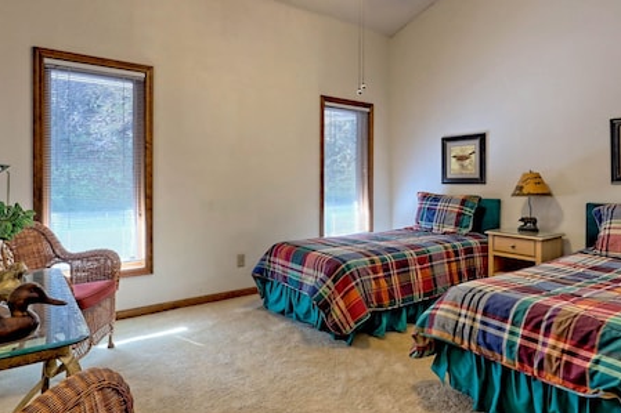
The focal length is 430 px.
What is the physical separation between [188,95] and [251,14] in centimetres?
111

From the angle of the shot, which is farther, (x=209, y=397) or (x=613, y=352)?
(x=209, y=397)

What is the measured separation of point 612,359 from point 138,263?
336 centimetres

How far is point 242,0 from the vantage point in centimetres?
419

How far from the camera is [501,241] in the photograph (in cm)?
386

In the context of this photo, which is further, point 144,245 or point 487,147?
point 487,147

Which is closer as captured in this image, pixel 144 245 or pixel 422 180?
pixel 144 245

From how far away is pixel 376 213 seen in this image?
17.8 feet

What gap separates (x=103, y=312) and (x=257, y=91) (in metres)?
2.53

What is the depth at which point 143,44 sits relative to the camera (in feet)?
11.9

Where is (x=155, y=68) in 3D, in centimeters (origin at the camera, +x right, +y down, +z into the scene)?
(-134, -120, 371)

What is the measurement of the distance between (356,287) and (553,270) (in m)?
1.29

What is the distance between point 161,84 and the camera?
3.74 m

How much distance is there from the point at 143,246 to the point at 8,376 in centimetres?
135

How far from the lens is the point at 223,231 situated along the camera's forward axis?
4.21 m

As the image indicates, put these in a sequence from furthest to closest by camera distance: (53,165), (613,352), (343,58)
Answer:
(343,58) > (53,165) > (613,352)

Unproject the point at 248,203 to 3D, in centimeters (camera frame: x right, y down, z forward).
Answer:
(-62, -4, 436)

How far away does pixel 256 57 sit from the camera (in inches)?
170

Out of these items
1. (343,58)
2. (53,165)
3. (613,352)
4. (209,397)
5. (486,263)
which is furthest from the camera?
(343,58)

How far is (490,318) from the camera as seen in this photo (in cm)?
210

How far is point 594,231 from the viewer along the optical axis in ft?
11.8

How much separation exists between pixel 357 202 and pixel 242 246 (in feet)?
5.44

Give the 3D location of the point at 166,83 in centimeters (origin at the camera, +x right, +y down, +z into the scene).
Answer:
(-126, -109, 378)
